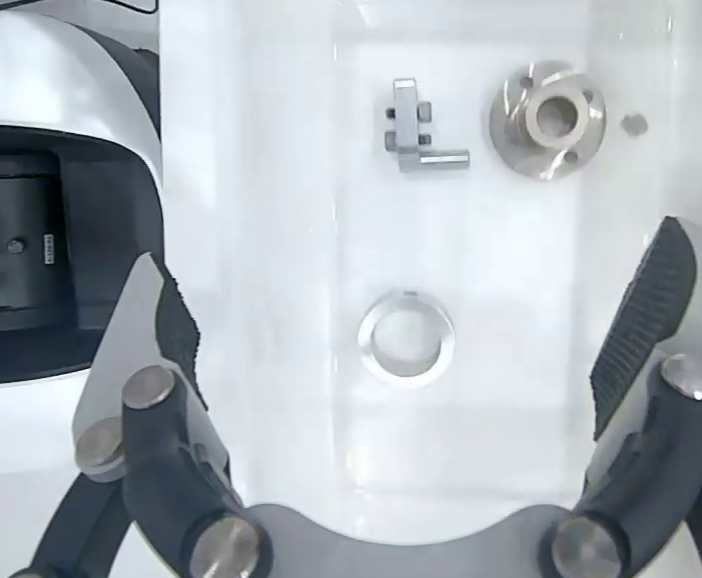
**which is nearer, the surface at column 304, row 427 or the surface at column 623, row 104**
Should be the surface at column 623, row 104.

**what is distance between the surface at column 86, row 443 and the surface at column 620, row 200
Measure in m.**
Approximately 0.232 metres.

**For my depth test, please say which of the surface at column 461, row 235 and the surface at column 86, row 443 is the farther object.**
The surface at column 461, row 235, by depth.

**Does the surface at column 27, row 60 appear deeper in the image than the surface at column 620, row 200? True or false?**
True

